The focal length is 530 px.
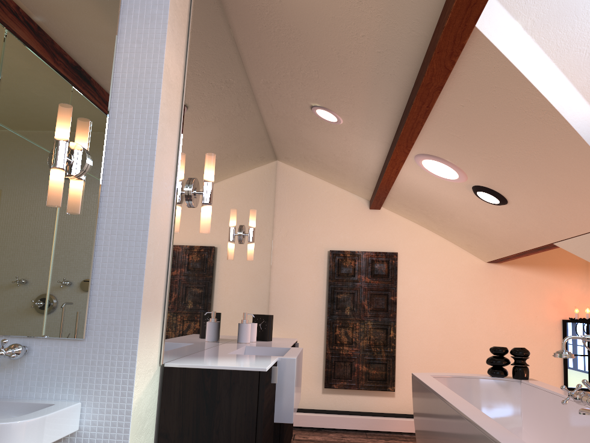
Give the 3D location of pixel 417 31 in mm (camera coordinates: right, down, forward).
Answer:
(481, -744, 2124)

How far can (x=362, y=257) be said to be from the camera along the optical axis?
5.06 m

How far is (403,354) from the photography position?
4936 millimetres

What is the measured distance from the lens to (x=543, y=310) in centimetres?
492

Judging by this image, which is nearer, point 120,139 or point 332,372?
point 120,139

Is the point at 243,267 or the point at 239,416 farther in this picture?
the point at 243,267

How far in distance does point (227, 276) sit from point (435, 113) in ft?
4.61

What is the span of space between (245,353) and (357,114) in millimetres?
1542

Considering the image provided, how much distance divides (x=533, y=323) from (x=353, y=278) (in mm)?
1718

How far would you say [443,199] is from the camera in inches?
157

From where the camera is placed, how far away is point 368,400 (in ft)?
16.1

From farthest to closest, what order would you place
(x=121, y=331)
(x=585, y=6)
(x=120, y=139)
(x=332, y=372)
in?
(x=332, y=372) > (x=585, y=6) > (x=120, y=139) > (x=121, y=331)

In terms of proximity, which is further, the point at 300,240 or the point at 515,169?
the point at 300,240

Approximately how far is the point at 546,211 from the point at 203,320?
2.08 metres

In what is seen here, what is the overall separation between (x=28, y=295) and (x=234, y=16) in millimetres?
1744

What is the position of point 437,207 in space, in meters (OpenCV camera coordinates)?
(1.14, -0.11, 4.24)

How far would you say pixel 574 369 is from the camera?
15.8 feet

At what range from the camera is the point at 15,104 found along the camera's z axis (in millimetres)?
1818

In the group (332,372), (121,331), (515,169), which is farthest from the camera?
(332,372)

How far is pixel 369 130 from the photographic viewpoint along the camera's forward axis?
3377 millimetres

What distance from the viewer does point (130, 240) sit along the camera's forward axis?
1.71 metres

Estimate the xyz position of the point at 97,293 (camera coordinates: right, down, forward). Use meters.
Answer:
(-0.63, 0.23, 1.69)

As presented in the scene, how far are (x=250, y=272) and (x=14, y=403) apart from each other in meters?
2.28
